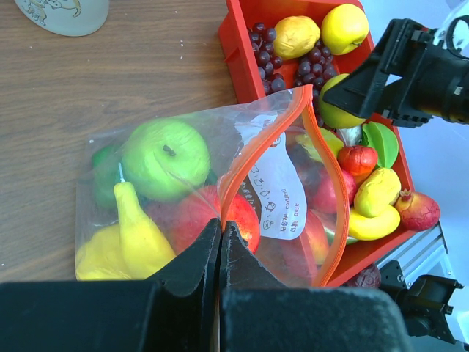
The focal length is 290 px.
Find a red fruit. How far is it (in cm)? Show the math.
Pixel: (419, 210)
Edge pixels: (410, 229), (422, 194)
Size in pixels = √((422 - 410)² + (229 - 194)²) = 37 px
Actual size ≈ 6.3 cm
Distance from the camera = focal length · actual size / size in pixels = 290 · 6.3 / 37 = 49.4 cm
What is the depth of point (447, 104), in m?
0.27
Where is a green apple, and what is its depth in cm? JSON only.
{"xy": [166, 155], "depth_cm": 23.5}
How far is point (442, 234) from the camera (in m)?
0.69
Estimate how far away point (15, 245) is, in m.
0.29
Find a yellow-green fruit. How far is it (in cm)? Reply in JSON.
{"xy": [298, 32], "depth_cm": 45.5}
